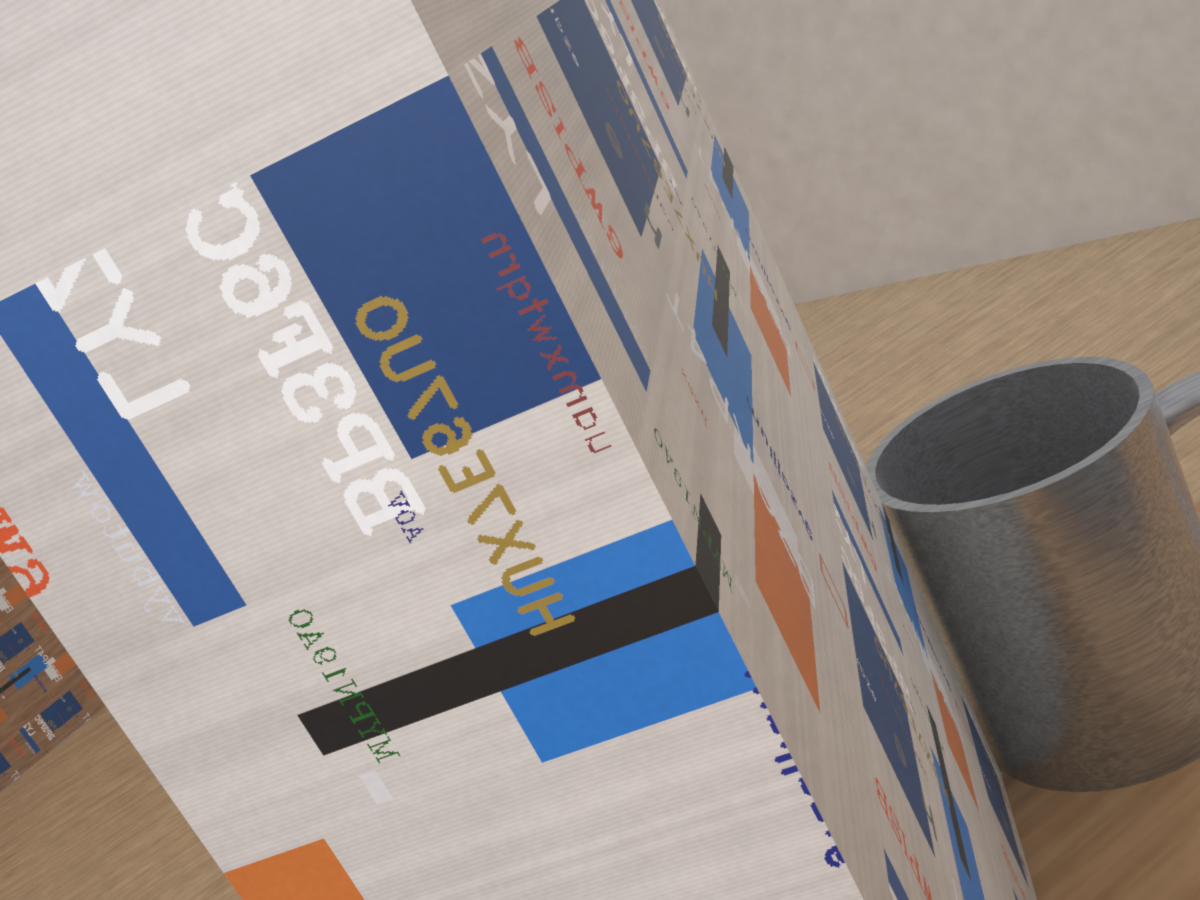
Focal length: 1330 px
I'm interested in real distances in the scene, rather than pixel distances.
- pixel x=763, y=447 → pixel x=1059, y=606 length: 15.5 centimetres
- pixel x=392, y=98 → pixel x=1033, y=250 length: 326.3 centimetres
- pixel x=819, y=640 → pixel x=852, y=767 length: 1.7 centimetres
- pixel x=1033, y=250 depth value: 315.6 centimetres
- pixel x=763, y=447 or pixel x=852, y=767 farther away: pixel x=763, y=447
